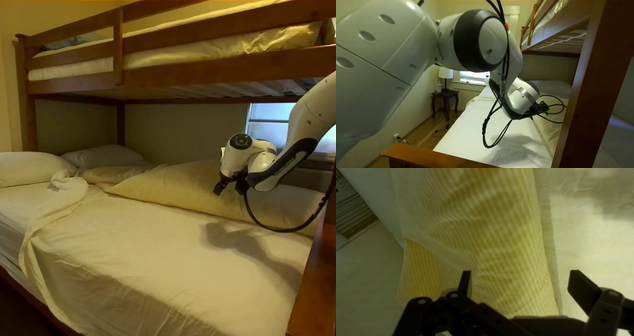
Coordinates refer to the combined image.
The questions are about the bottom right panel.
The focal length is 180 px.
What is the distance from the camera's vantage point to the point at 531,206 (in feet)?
0.759

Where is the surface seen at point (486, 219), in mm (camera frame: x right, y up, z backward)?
(2, 41, -229)

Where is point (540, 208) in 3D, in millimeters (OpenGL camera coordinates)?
(97, 76, -314)

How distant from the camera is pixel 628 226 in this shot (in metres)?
0.244

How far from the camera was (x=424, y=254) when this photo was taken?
375 millimetres

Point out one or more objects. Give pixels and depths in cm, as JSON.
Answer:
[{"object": "quilt", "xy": [500, 245], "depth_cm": 24.8}]

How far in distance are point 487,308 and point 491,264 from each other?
0.175 meters

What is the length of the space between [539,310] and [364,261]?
0.969 metres

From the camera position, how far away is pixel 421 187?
0.250 m

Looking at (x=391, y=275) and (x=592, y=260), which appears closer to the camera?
(x=592, y=260)

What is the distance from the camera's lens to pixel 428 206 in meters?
0.260

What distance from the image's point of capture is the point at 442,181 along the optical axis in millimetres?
221

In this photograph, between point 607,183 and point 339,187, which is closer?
point 607,183

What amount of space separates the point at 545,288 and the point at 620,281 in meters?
0.127

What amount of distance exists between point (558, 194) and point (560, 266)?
17.0 cm

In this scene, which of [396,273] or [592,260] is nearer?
[592,260]

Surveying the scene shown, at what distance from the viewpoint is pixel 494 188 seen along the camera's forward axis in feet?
0.678

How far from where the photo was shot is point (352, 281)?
3.045 ft
